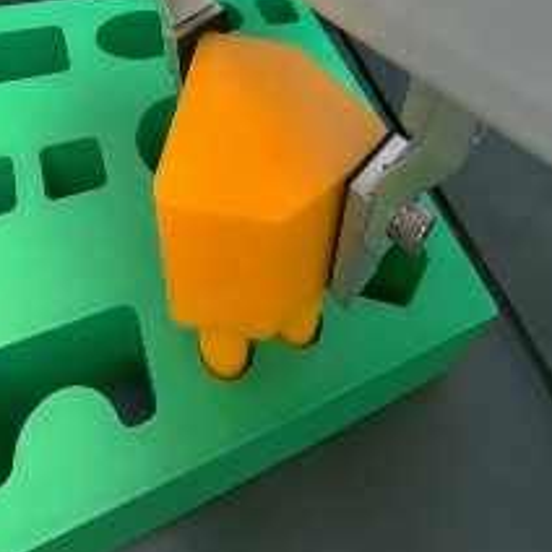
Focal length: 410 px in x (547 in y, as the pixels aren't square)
How far into the scene is the green board @ <35, 261>, counting from the camera in m? Leave out the unit. 0.160
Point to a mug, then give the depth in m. Not in view.
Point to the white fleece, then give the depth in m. Not found.
